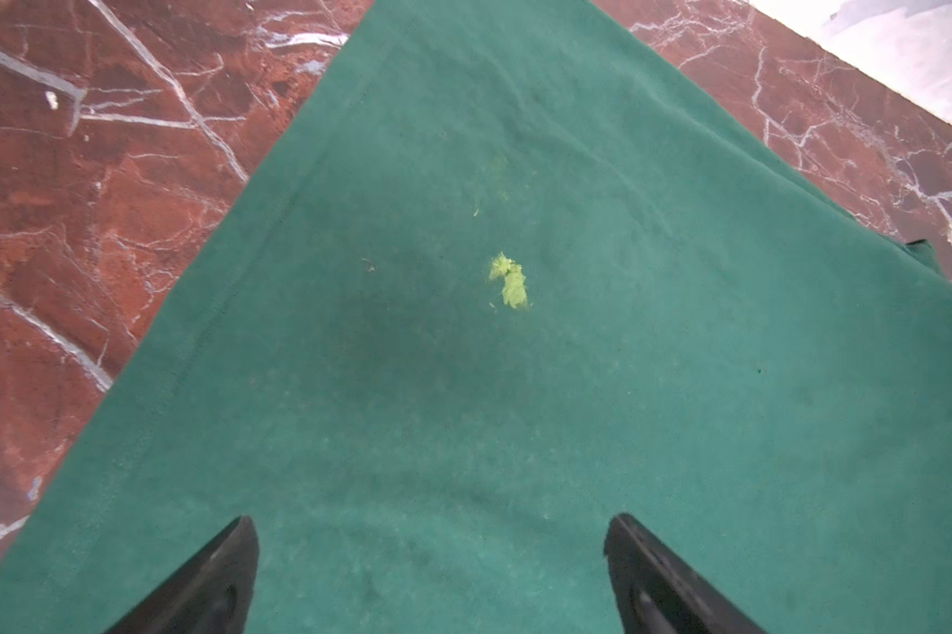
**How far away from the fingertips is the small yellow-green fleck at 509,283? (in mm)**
139

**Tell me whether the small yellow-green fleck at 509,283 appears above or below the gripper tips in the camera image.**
above

